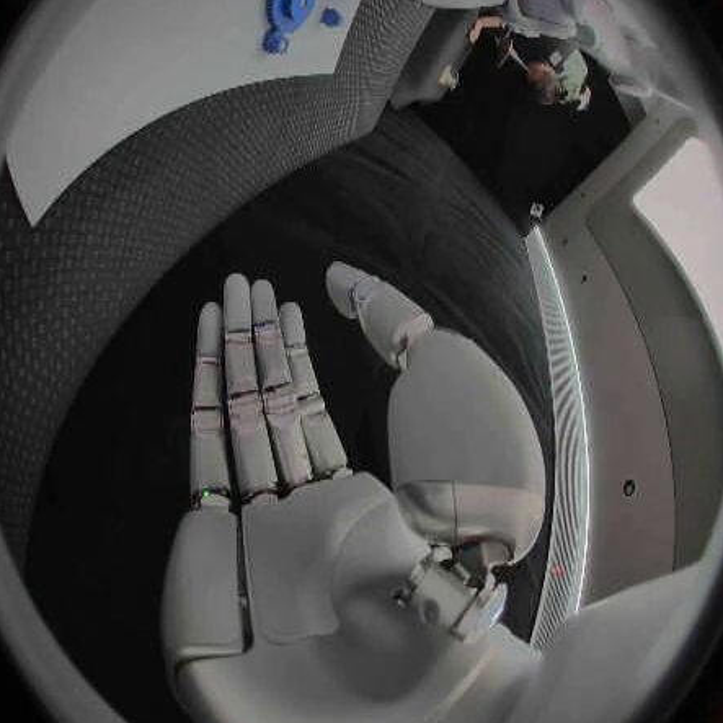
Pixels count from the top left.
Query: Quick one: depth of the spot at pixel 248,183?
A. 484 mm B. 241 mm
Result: B
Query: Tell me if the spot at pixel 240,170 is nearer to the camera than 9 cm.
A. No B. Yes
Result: A
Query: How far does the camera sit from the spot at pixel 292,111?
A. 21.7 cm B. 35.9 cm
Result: A
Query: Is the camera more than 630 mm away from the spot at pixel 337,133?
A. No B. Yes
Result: A
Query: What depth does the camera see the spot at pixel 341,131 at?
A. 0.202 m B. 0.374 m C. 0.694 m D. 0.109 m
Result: B
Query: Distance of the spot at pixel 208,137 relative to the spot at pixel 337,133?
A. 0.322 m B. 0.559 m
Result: A
